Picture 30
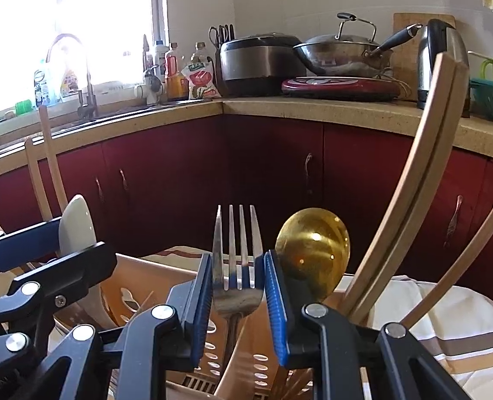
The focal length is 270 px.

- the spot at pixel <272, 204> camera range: 30.6 inches
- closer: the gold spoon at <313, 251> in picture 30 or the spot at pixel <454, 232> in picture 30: the gold spoon at <313, 251> in picture 30
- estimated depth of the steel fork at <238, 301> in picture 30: 4.4 inches
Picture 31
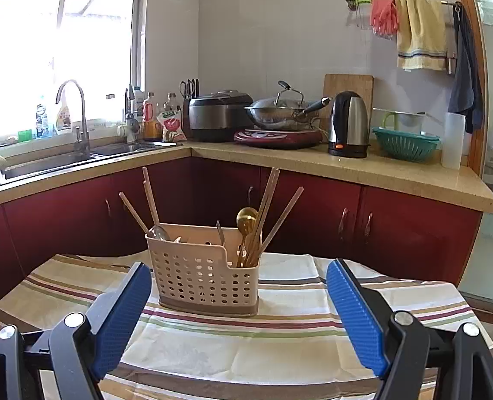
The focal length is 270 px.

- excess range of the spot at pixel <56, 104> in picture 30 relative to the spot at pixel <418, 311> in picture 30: 31.3 inches
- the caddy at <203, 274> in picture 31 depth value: 16.3 inches
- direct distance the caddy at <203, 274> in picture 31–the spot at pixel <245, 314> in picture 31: 4.4 inches
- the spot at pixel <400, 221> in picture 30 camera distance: 3.4 inches
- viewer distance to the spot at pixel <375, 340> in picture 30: 2.6 inches
